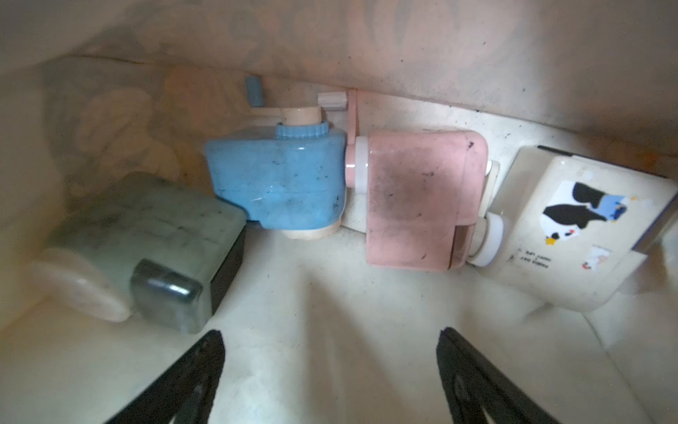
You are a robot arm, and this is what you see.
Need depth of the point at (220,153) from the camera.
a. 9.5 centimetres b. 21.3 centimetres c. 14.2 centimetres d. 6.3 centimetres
c.
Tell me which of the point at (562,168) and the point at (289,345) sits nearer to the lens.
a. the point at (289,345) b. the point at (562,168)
b.
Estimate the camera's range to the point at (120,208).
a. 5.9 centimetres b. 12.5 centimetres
b.
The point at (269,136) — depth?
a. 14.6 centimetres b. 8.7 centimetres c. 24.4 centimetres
a.
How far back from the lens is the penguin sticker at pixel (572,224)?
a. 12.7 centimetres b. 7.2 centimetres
a.
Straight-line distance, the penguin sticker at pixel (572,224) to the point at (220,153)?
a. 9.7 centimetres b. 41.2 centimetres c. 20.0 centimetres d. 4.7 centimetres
c.
